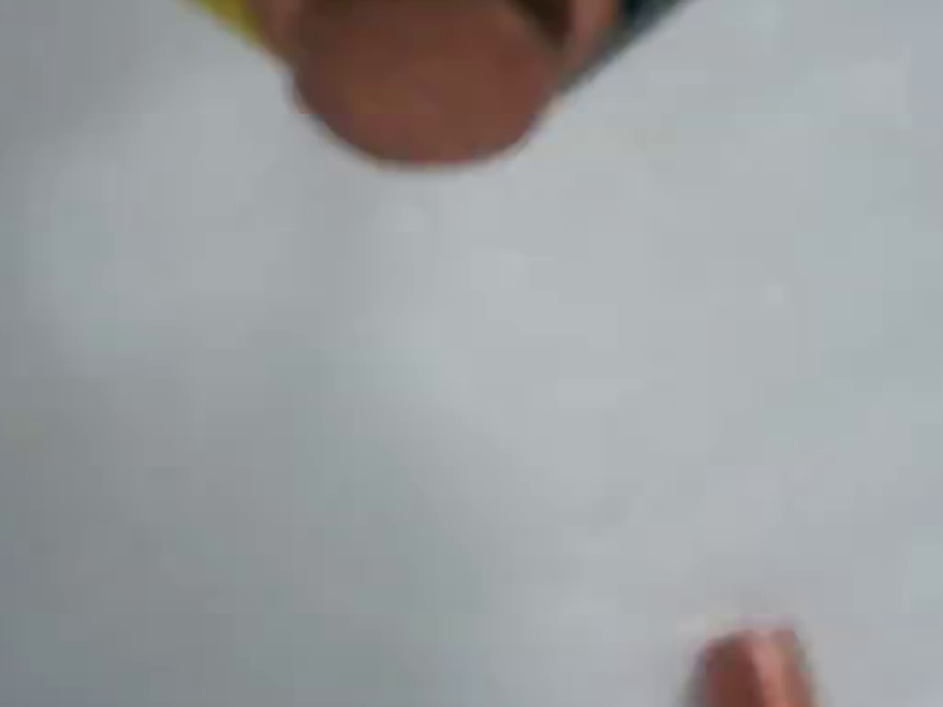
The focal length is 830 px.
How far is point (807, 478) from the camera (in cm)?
17.2
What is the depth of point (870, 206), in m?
0.158
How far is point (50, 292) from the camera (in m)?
0.187
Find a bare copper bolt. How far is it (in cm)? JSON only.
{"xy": [754, 680], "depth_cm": 17.6}
